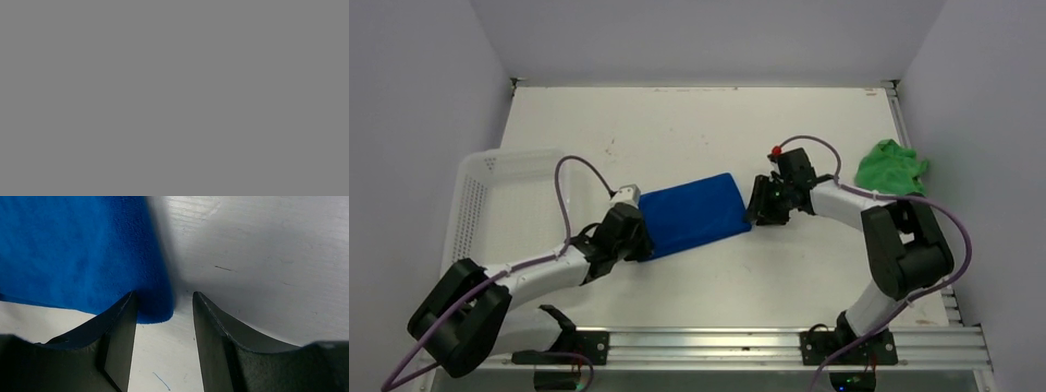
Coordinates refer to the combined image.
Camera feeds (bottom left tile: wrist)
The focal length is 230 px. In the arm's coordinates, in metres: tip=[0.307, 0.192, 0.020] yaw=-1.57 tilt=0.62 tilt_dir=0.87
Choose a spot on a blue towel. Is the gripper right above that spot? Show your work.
Blue towel: pixel (51, 212)
Going straight down, the gripper lands at: (169, 292)
Error right in the picture ≈ -0.093 m
Error up in the picture ≈ 0.044 m
Picture right, in the arm's axes = (cos(yaw), sin(yaw)) = (cos(-1.57), sin(-1.57)) = (0.001, -1.000)
Picture up, in the arm's axes = (-sin(yaw), cos(yaw)) = (1.000, 0.001)
Move = error right × picture right + error up × picture up = -0.093 × (0.001, -1.000) + 0.044 × (1.000, 0.001) = (0.044, 0.093) m
Target = tip + move = (0.307, 0.192) + (0.044, 0.093) = (0.351, 0.285) m
Length of the move = √(0.044² + 0.093²) = 0.103 m
Lined up (within 0.02 m)? 0.103 ≥ 0.02, so no
